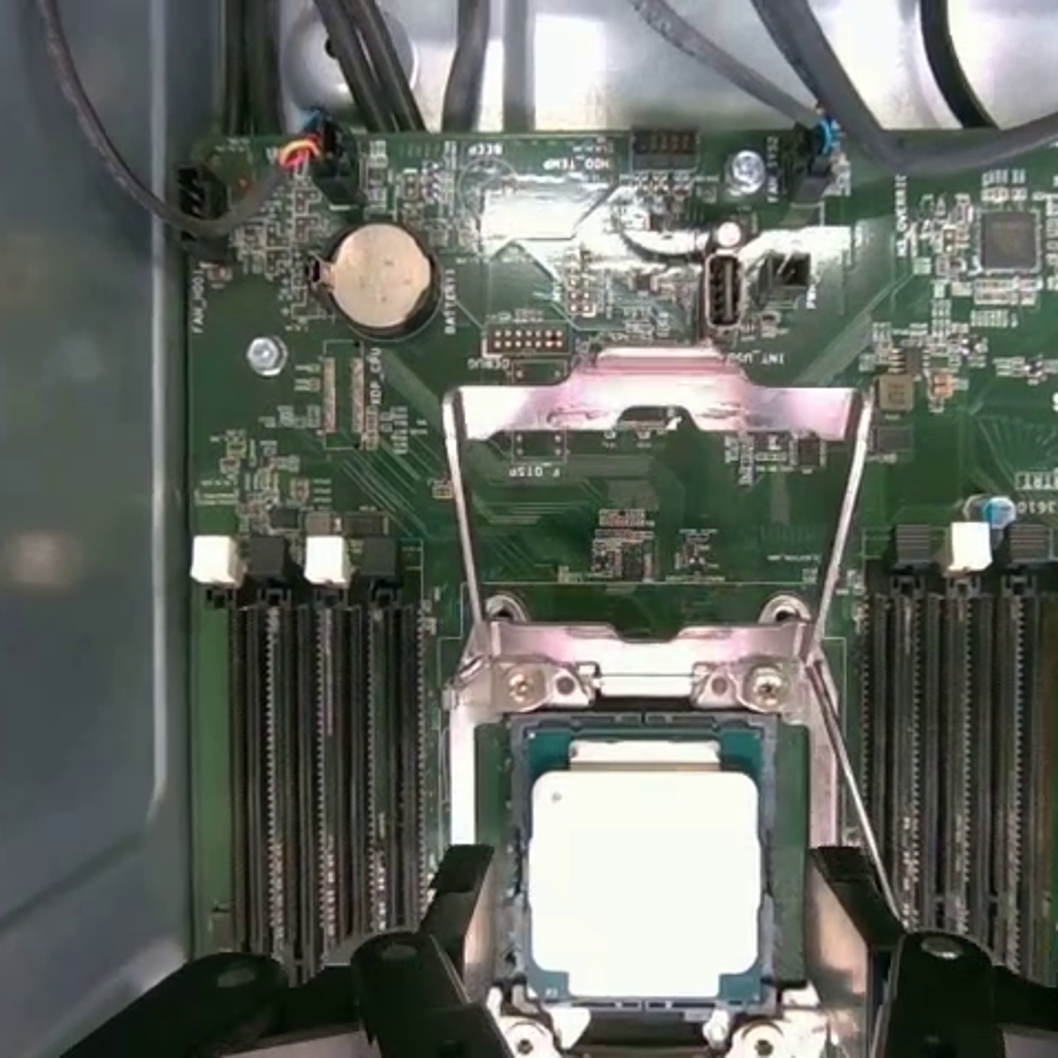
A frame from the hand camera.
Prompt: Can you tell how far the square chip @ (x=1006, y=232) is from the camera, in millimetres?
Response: 170 millimetres or so.

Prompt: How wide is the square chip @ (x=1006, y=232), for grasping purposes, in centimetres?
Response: The square chip @ (x=1006, y=232): about 1.1 centimetres.

